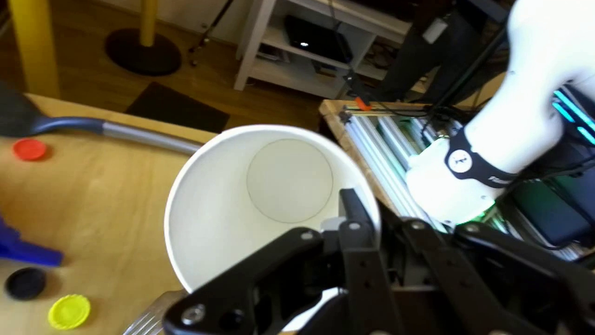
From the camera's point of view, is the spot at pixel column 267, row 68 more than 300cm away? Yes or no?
no
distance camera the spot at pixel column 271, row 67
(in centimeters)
about 209cm
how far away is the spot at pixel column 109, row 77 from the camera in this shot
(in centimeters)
about 166cm
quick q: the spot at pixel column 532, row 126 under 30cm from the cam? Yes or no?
no
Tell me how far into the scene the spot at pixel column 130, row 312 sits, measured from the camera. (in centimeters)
about 36cm
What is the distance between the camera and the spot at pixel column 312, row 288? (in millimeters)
about 123mm
